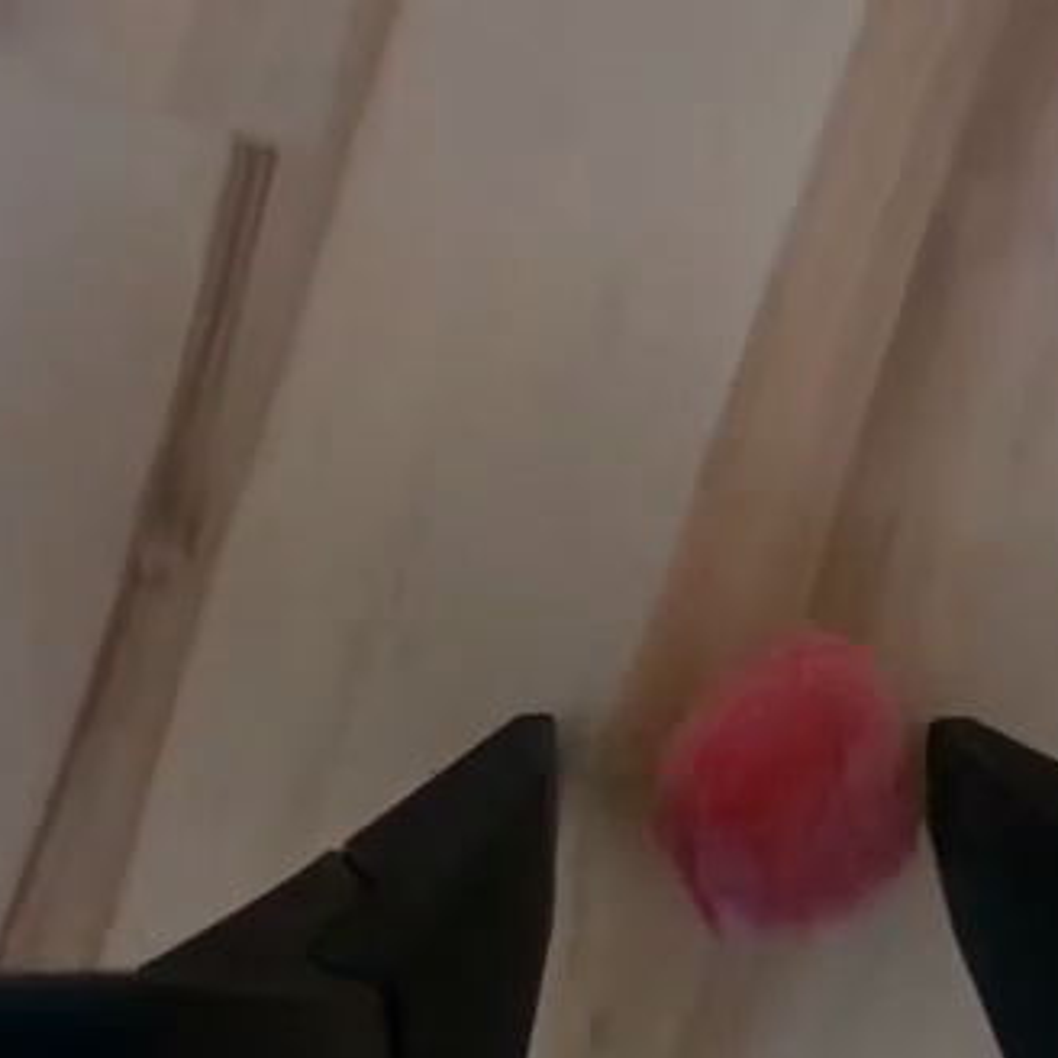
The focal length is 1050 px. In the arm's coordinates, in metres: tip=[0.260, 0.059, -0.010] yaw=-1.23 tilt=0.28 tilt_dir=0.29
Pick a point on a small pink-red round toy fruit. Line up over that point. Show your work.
Small pink-red round toy fruit: at (788, 785)
Spot straight below the gripper: (746, 773)
Gap right in the picture: about 0.003 m
Gap up in the picture: about 0.002 m
Picture right, in the arm's axes = (cos(yaw), sin(yaw)) = (cos(-1.23), sin(-1.23)) = (0.334, -0.942)
Picture up, in the arm's axes = (-sin(yaw), cos(yaw)) = (0.942, 0.334)
Move = gap right * picture right + gap up * picture up = 0.003 * (0.334, -0.942) + 0.002 * (0.942, 0.334) = (0.003, -0.002) m
Target = tip + move = (0.260, 0.059) + (0.003, -0.002) = (0.263, 0.057) m
Length of the move = sqrt(0.003^2 + (-0.002)^2) = 0.004 m
Already lined up (within 0.02 m)? 0.004 < 0.02, so yes
